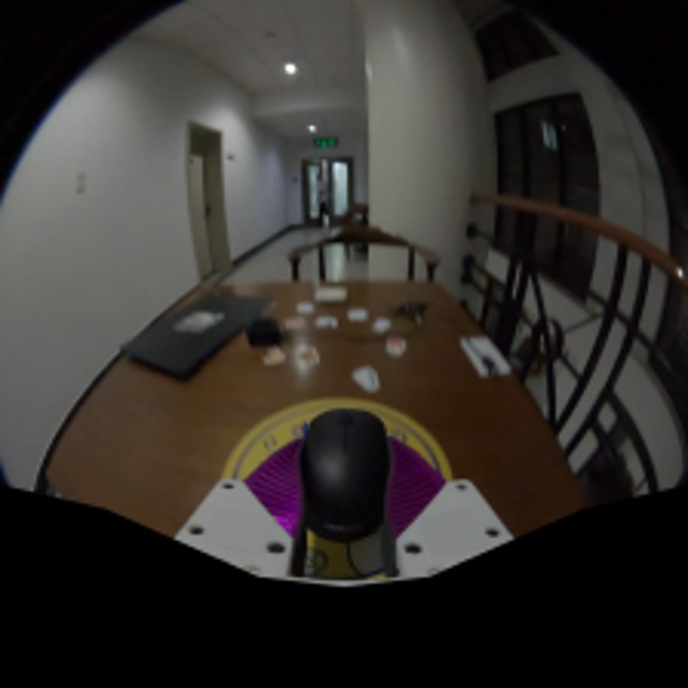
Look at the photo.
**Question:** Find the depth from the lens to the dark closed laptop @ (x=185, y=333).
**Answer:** Looks like 45.3 centimeters.

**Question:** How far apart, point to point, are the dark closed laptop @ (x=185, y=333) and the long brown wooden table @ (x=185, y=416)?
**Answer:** Close to 22.2 centimeters.

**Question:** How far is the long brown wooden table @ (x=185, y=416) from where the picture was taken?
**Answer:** Depth: 29.2 centimeters.

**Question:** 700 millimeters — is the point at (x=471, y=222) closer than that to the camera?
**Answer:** Nope.

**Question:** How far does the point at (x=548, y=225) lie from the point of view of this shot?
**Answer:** Maybe 316.9 centimeters.

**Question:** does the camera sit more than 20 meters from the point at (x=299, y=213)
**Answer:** Nope.

